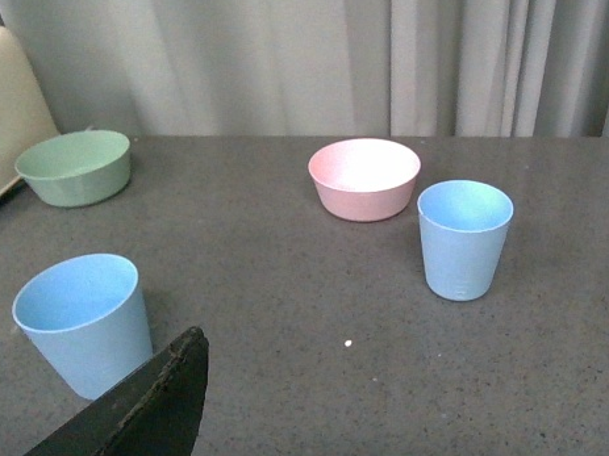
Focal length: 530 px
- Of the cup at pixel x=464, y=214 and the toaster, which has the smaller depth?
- The cup sits closer.
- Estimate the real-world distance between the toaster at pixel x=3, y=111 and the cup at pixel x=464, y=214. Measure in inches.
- Estimated: 21.3 in.
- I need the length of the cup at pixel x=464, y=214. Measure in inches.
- It's about 4.1 in long.
